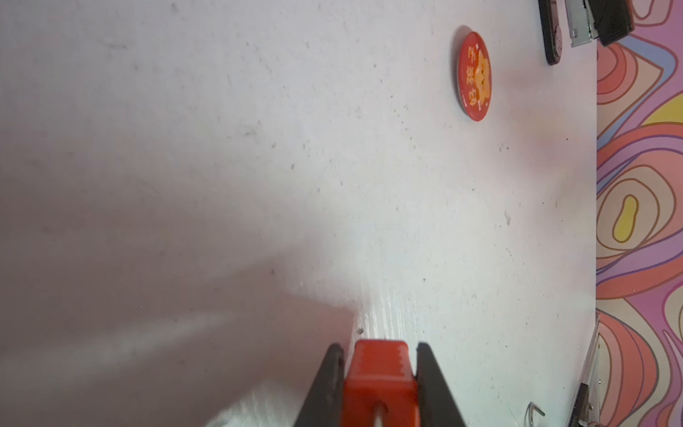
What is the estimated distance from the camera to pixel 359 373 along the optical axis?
0.262 feet

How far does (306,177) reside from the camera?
10.7 cm

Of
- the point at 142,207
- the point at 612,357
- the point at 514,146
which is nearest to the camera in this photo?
the point at 142,207

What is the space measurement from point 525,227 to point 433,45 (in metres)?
0.194

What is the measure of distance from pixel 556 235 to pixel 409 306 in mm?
303

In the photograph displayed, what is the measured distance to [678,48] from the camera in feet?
1.516

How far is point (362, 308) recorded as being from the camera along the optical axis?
5.16 inches

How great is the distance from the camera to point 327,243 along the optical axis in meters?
0.116

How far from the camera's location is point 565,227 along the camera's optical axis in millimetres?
387

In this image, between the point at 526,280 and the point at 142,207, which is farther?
the point at 526,280

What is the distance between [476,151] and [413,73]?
3.09 inches

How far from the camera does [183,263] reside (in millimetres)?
86

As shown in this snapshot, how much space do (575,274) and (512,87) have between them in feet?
1.165

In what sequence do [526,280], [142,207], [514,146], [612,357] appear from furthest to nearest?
[612,357]
[526,280]
[514,146]
[142,207]

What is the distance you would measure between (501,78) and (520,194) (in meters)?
0.096

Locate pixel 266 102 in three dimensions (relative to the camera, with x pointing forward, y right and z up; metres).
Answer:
(0.095, -0.022, 0.032)

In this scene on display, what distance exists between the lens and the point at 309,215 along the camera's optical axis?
4.31 inches

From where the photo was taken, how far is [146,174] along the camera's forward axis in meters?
0.078

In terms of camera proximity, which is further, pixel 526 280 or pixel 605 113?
pixel 605 113

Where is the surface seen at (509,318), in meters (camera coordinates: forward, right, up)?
(0.255, 0.143, -0.083)

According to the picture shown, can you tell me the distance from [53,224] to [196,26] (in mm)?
52

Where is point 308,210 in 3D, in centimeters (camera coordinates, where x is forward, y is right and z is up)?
(10.9, -1.1, 0.1)

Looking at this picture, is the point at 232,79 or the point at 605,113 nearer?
the point at 232,79
